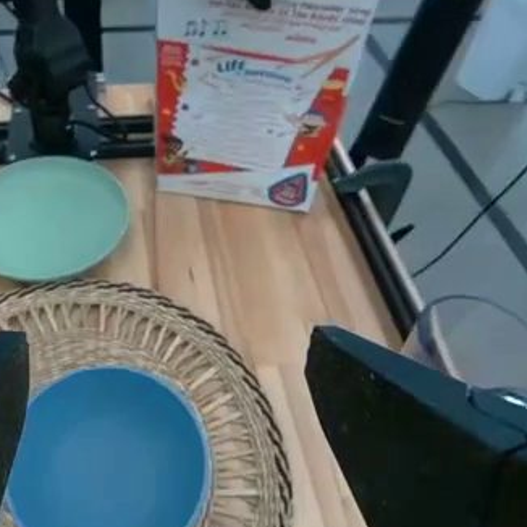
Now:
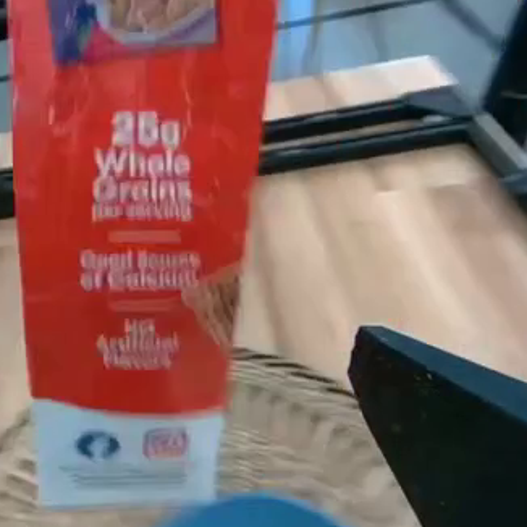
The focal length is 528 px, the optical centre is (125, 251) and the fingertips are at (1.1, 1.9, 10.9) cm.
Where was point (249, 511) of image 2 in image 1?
[109, 378]
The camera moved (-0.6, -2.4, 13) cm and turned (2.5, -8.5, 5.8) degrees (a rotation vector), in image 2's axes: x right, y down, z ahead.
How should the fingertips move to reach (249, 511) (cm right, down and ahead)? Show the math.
Same point in image 1: (109, 378)
Lens distortion: small
Corrected for the turn = (109, 378) rotated by (-2.5, 8.5, -5.8) degrees = (202, 401)
Parallax in y = 401 - 511 = -110 px
Pixels from centre = 401 - 251 = 150 px
Depth = (focal length * move down - pixels from centre * move ahead) / parallax = (528 * (-2.4) - 150 * 13) / (-110) = (-1267.2 - 1950) / (-110) = -3217.2 / (-110) = 29.2 cm
Right of the camera: about 7.0 cm
Down from the camera: about 14.6 cm
Offset = (right, down, depth) - fingertips = (7.0, 14.6, 29.2) - (1.1, 1.9, 10.9) = (5.9, 12.7, 18.3) cm
Is that point where the fingertips would close? no
